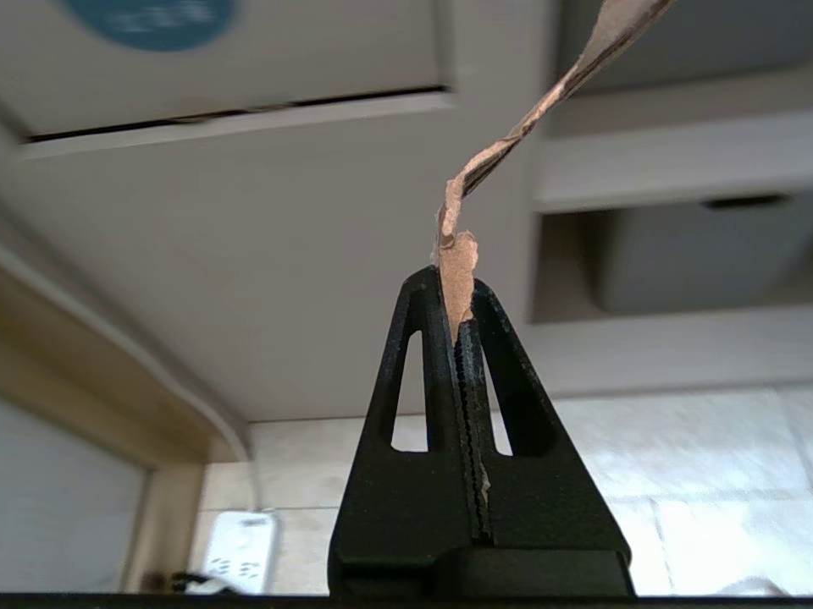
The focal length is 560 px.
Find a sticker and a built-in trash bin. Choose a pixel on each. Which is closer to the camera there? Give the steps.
Sticker: pixel (165, 26), depth: about 31.0 cm
Built-in trash bin: pixel (688, 256), depth: about 68.3 cm
Depths: 31.0 < 68.3
Closer: sticker
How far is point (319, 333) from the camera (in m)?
0.61
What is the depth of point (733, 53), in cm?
46.0
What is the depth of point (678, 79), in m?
0.48
